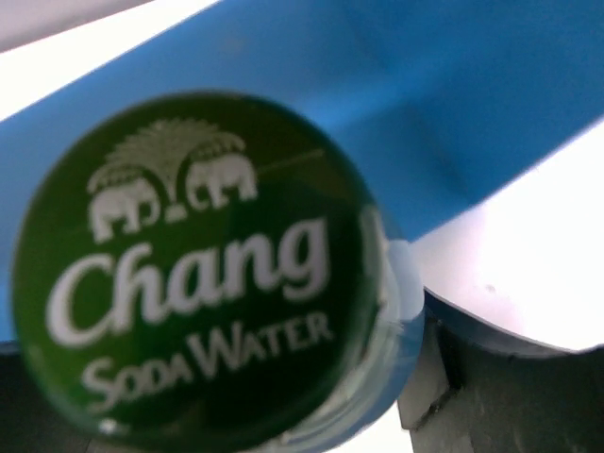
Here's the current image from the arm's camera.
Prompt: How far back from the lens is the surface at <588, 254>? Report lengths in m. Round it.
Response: 0.20

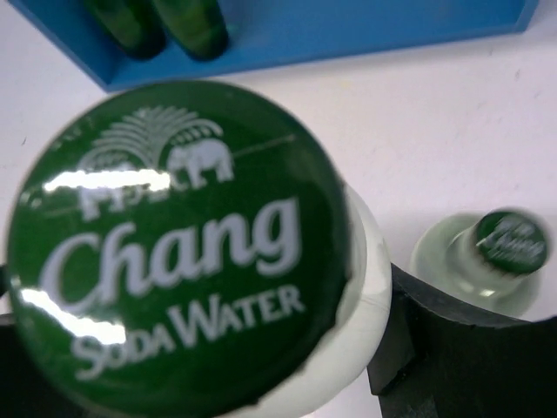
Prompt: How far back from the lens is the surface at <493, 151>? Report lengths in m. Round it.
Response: 0.31

